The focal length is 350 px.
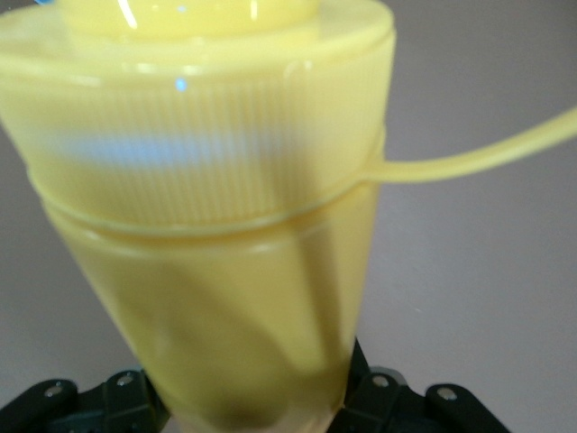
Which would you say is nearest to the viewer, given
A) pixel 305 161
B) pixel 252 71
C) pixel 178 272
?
pixel 178 272

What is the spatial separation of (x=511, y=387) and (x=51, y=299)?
19.21 inches

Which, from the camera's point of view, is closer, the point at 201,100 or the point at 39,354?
the point at 201,100

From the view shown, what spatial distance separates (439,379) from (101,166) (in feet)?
1.179

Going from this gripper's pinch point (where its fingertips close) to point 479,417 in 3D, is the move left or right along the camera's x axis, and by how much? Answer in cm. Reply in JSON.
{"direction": "right", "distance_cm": 6.2}

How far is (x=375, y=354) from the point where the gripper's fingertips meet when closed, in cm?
22.4

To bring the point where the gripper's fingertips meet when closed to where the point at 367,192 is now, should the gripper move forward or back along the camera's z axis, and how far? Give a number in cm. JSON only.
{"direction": "forward", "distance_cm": 4.9}

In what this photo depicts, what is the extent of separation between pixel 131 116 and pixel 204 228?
4.3 centimetres

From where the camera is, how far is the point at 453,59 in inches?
13.67

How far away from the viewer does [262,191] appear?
143 millimetres

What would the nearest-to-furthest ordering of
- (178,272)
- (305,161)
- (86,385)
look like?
(178,272)
(305,161)
(86,385)

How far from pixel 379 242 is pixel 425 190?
0.069 m

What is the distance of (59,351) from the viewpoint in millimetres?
380

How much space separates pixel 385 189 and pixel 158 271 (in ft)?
0.963

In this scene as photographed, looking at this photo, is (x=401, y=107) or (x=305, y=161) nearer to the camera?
(x=305, y=161)

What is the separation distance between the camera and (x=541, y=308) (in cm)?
33.7

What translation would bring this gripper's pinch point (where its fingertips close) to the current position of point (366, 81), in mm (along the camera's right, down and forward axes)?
(58, -145, 55)

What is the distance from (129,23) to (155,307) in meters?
0.111

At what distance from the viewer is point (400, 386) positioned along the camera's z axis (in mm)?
114

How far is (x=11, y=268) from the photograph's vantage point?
38.5 cm

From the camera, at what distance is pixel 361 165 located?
20.5 centimetres

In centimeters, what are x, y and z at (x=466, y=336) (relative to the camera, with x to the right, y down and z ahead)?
(17.4, 11.7, 34.3)

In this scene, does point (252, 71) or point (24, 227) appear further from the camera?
point (24, 227)

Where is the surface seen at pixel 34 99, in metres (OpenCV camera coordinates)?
(-0.083, -0.039, 0.113)

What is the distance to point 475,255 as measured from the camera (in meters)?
0.343

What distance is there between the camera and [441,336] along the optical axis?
1.132 ft

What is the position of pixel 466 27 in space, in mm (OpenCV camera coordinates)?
(176, -191, 346)
